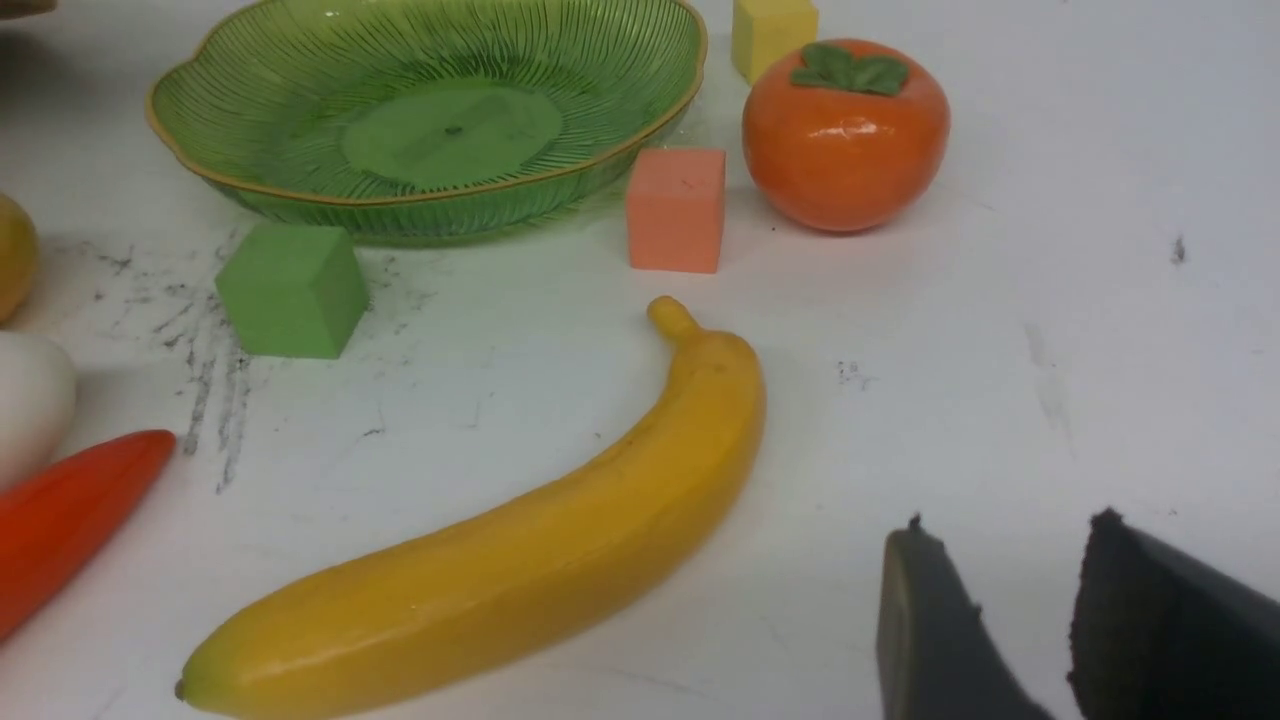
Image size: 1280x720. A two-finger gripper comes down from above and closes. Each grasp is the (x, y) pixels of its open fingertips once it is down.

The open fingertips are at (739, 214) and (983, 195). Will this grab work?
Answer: No

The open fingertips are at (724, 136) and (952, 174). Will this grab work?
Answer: Yes

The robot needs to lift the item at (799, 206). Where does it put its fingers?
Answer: [[729, 153], [957, 138]]

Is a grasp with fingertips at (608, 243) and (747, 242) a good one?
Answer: Yes

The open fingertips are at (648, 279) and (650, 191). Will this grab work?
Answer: No

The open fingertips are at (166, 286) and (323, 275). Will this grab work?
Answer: No

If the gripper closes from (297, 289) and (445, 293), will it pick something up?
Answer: No

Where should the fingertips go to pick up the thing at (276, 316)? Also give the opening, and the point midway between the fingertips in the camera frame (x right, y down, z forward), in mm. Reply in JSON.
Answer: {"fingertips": [[221, 318], [378, 317]], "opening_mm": 59, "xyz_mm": [-131, -21, 332]}

